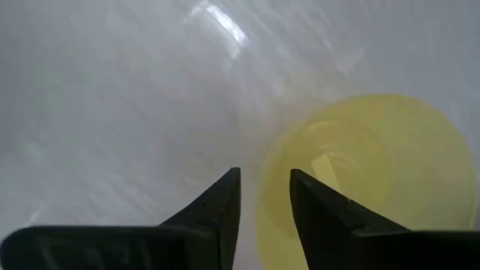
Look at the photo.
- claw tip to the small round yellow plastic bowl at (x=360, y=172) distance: 86 mm.
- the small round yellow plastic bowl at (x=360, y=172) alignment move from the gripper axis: Right 68 mm, then down 23 mm.
